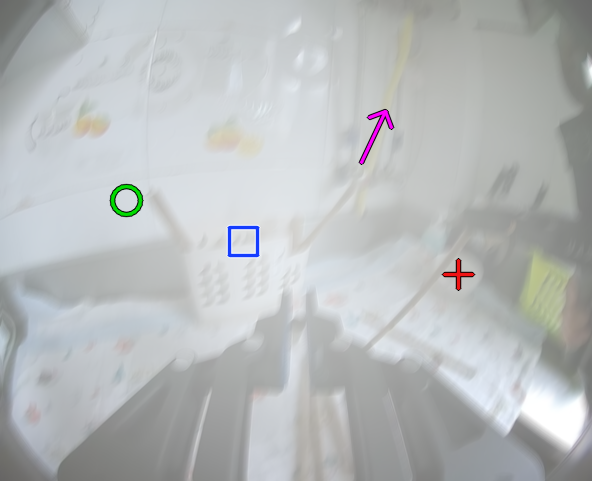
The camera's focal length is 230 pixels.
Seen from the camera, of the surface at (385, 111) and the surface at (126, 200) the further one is the surface at (385, 111).
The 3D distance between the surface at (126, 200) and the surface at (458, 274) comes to 27.1 inches.
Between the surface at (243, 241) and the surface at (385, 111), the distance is 15.4 inches.
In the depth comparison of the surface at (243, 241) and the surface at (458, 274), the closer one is the surface at (243, 241).
